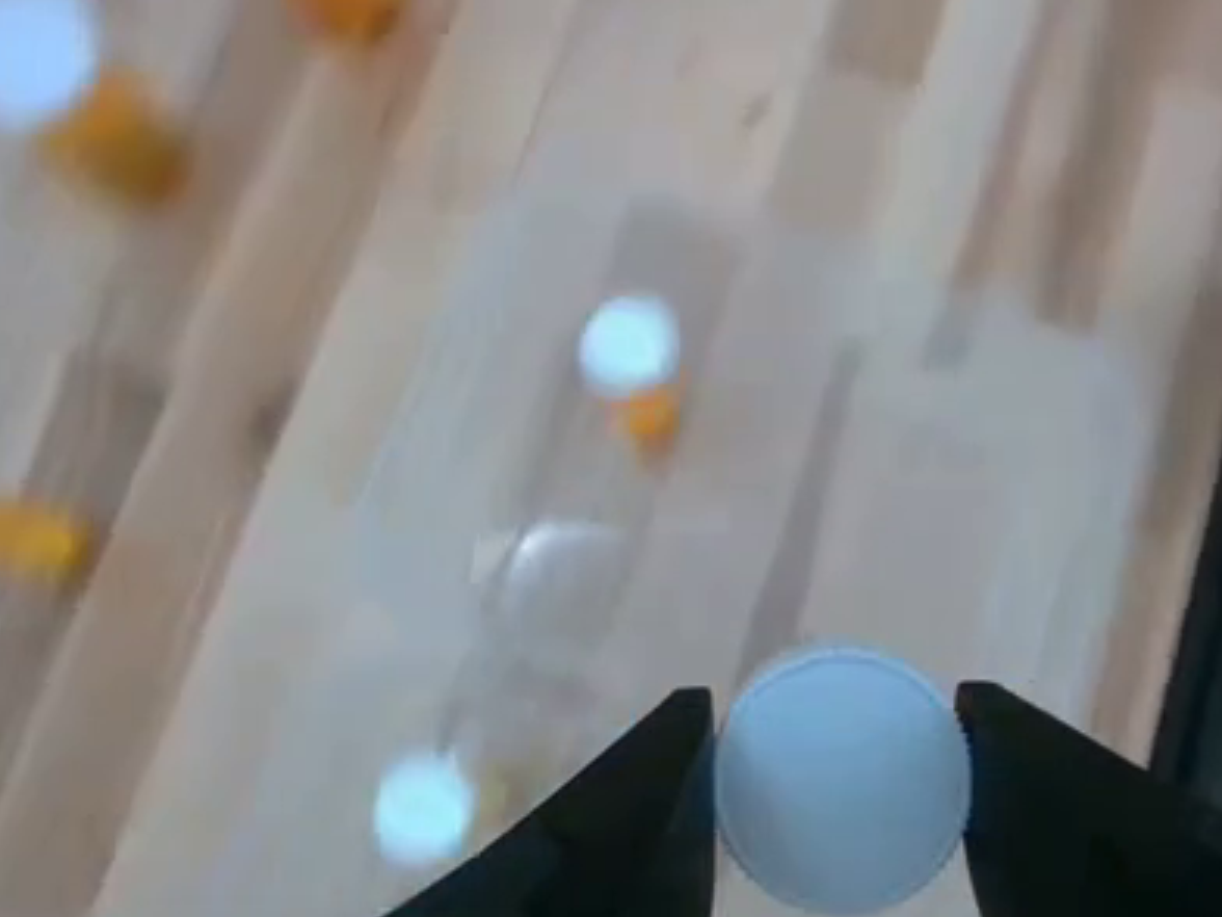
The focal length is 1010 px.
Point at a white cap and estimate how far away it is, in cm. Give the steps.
Pixel: (843, 762)
Opposite edges: (841, 650), (841, 912)
Size in pixels = 912 - 650 = 262 px
Real size ≈ 2.6 cm
Depth = focal length × real size / size in pixels = 1010 × 2.6 / 262 = 10.0 cm
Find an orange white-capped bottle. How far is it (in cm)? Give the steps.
Pixel: (628, 347)
Opposite edges: (585, 377), (679, 372)
Size in pixels = √((679 - 585)² + (377 - 372)²) = 94 px
Real size ≈ 2.7 cm
Depth = focal length × real size / size in pixels = 1010 × 2.7 / 94 = 29.0 cm
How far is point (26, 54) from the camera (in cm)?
30.3
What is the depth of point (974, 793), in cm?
9.6
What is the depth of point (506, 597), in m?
0.35
